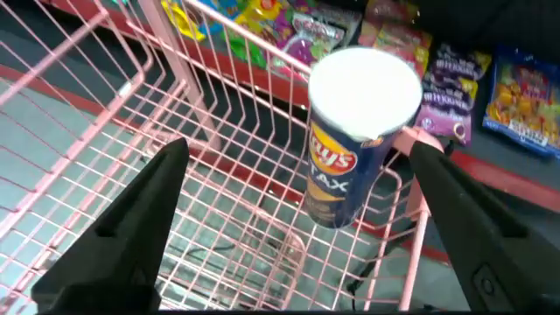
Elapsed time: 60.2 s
Input: Where along the depth axis is the surface at [497, 31], counting from the camera? Report lengths in cm. Roughly is fine.
Output: 60 cm
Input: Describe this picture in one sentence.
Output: Two dark gripper fingers reach toward a dark blue Lay's Stax canister with a white lid in a pink wire basket, with colorful snack packets behind it.
Input: Distance of the surface at [52, 74] from the lens? Report lengths in cm. Roughly is fine.
Output: 91 cm
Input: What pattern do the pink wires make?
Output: The wires cross each other to form an open grid.
Input: Is the surface at [325, 69] set back farther from the camera than the surface at [489, 260]?
Output: Yes
Input: Find the depth of the can at [353, 147]. Report lengths in cm. Roughly is fine.
Output: 18 cm
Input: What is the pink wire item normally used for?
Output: Holding or carrying items
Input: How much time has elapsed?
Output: The elapsed time is 60.2 s.
